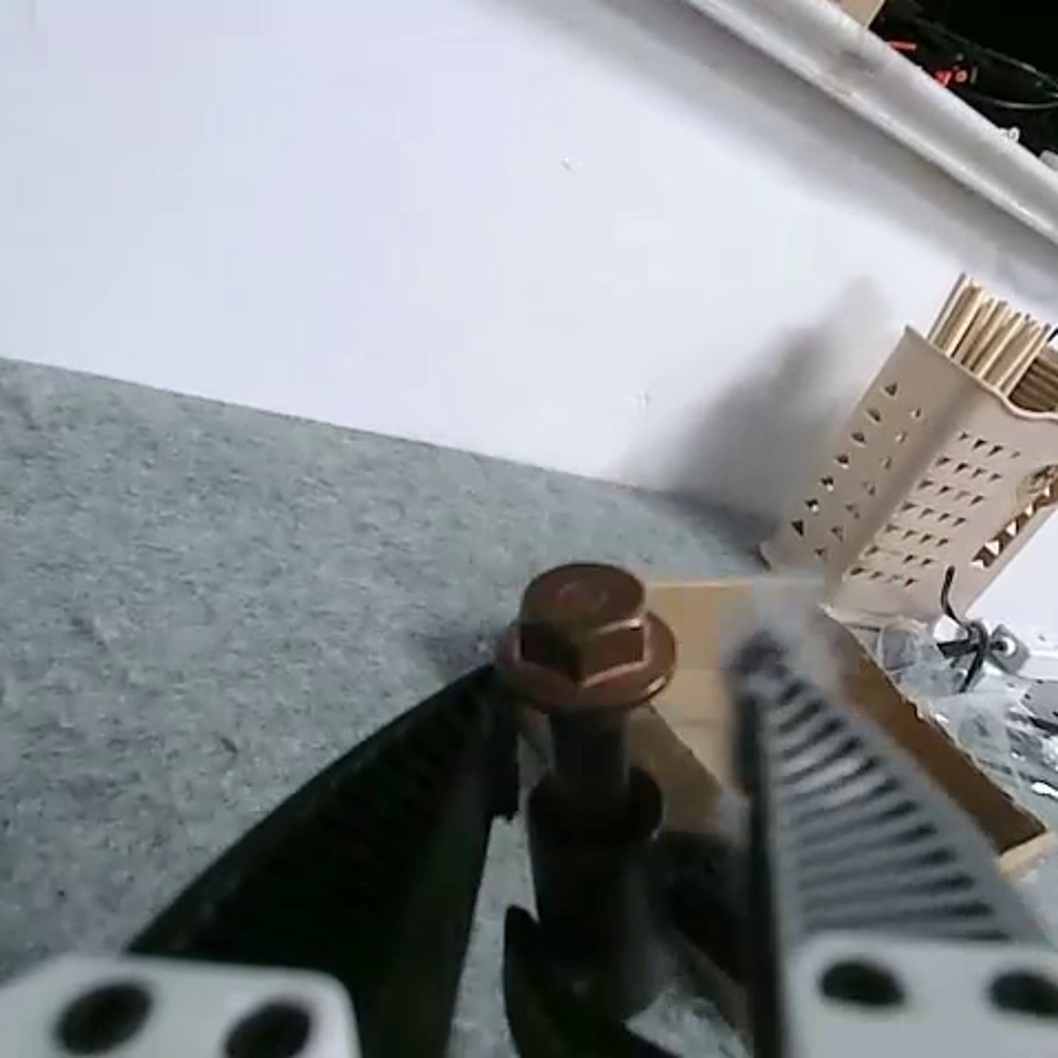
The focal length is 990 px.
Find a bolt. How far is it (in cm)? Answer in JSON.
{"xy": [585, 655], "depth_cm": 10.8}
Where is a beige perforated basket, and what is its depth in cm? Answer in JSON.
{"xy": [942, 474], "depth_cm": 57.5}
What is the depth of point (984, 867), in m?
0.087
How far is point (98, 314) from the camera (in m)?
0.401
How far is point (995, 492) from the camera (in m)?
0.613
